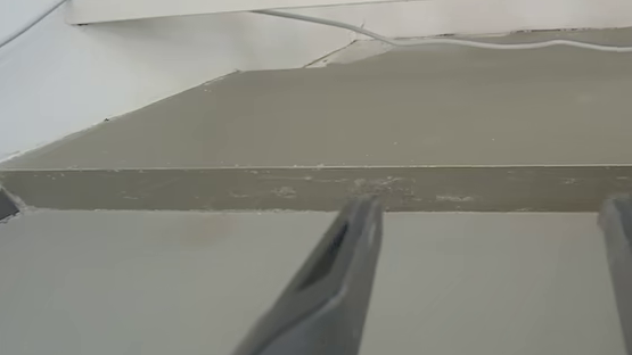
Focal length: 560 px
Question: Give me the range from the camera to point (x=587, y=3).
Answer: 78.6 centimetres

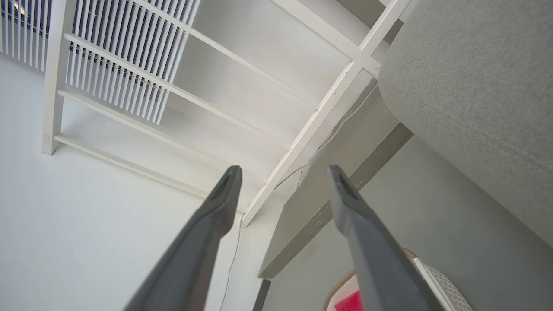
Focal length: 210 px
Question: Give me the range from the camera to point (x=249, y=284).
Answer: 100.1 centimetres

